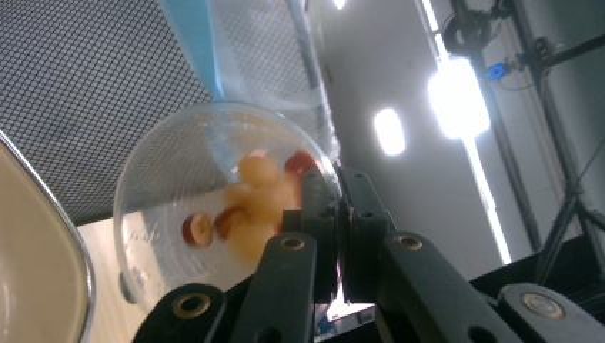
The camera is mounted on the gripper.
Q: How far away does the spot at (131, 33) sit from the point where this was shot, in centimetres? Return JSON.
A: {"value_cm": 18.4}
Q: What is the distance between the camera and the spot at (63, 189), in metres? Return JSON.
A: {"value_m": 0.216}
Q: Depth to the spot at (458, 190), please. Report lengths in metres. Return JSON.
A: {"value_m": 2.682}
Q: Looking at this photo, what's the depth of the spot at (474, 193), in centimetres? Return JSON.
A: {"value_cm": 259.4}
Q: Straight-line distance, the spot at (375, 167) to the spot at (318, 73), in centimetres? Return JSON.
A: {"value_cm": 305.9}
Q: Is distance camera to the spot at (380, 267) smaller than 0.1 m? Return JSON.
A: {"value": true}
